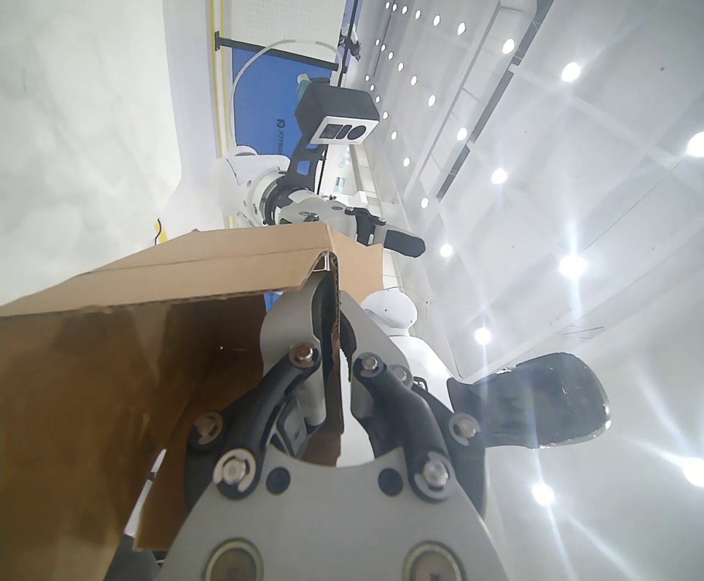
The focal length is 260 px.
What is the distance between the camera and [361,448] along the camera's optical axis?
0.420 meters

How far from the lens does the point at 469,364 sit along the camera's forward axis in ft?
15.714

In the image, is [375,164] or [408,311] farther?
[375,164]

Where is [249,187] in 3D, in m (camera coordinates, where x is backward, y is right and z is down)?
(-0.293, -0.097, -0.120)

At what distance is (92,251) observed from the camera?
348 millimetres

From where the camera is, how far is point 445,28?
509.2 cm

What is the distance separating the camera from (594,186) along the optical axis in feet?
10.103

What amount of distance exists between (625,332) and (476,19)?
566.6 centimetres

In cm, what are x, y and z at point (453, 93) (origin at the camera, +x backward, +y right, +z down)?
(-501.0, 231.9, -400.2)

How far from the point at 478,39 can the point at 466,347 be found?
18.234ft

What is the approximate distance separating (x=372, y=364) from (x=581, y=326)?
4521 mm

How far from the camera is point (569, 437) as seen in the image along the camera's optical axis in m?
0.424

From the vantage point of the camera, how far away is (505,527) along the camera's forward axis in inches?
146.53

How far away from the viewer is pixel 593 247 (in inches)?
123.78

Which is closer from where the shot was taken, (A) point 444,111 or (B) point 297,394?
(B) point 297,394

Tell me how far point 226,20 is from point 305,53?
70.1 centimetres

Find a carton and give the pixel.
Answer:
(110, 358)

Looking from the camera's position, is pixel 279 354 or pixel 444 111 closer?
pixel 279 354
